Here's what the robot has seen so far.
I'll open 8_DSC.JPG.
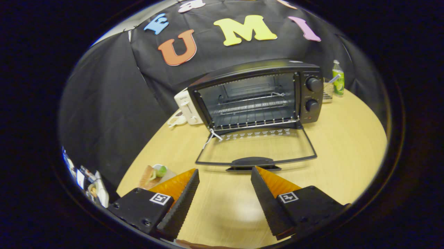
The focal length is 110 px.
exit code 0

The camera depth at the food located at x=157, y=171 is 0.206m.
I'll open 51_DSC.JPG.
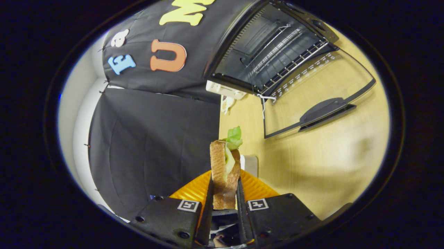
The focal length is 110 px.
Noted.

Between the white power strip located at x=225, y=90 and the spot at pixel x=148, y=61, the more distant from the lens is the spot at pixel x=148, y=61.
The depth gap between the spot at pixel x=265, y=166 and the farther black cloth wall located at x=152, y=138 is 0.488m.
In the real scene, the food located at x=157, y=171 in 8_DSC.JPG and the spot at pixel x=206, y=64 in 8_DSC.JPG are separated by 0.710m, point to point.
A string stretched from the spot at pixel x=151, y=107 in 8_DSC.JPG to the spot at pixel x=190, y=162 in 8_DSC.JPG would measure 0.757m.
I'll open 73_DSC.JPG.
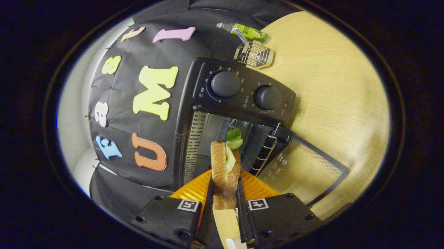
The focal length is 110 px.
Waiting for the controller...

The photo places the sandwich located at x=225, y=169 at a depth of 0.110m.
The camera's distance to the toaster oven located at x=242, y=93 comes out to 0.129m.
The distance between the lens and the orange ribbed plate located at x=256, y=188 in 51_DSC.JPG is 0.091m.
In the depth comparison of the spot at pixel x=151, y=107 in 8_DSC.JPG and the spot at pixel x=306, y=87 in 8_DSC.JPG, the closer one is the spot at pixel x=306, y=87 in 8_DSC.JPG.
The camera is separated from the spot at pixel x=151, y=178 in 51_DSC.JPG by 0.713m.
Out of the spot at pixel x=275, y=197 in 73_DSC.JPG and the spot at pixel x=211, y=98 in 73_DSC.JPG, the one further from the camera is the spot at pixel x=211, y=98 in 73_DSC.JPG.
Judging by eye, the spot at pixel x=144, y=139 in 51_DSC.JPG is 0.756m from the camera.
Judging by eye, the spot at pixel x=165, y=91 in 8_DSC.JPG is 0.776m from the camera.
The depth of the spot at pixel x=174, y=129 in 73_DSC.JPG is 0.627m.
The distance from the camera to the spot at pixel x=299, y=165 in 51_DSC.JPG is 0.193m.
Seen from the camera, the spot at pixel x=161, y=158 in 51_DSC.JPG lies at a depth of 0.787m.
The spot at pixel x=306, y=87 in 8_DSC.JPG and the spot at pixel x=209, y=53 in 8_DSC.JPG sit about 0.636m from each other.
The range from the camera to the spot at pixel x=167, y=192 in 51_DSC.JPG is 0.741m.
